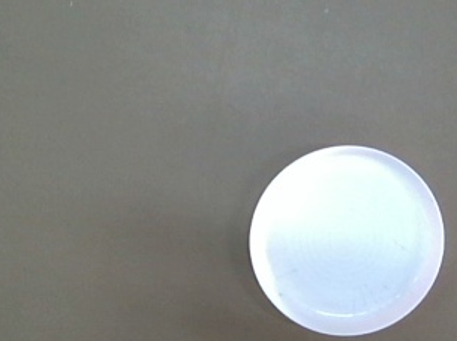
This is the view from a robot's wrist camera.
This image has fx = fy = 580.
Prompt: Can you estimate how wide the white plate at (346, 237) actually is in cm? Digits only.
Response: 18.2

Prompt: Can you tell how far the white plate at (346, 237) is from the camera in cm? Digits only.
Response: 56.2

